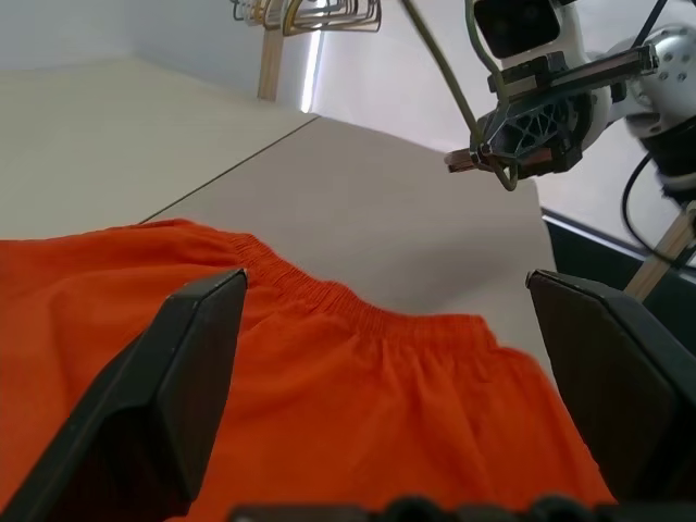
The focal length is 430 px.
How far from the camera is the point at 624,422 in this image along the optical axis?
0.225 feet

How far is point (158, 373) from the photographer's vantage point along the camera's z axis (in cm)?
6.2

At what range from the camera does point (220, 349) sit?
83 mm

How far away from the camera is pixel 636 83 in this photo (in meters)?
0.29

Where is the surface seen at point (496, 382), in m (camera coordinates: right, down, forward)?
(0.094, 0.076, 0.268)

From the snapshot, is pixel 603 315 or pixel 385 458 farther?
pixel 385 458

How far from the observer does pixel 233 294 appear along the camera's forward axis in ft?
0.31

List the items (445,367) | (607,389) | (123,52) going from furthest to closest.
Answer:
(123,52) > (445,367) > (607,389)

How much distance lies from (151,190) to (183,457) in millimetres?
412

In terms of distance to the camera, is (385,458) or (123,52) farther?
(123,52)

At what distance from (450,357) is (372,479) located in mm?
104

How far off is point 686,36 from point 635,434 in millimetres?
329

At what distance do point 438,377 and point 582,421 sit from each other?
187mm

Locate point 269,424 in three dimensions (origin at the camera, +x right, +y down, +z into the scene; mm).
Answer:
(-41, 87, 226)

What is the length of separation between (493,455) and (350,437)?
7.6 centimetres

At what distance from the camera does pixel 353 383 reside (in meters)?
0.26

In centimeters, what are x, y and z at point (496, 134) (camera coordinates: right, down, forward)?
(7.5, -6.4, 21.5)

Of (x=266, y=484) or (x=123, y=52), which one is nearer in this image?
(x=266, y=484)

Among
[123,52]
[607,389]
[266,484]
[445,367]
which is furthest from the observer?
[123,52]

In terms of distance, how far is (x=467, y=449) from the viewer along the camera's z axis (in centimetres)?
21.8

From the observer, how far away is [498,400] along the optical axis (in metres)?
0.26

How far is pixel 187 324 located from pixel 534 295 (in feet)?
0.26

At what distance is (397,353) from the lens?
287 millimetres
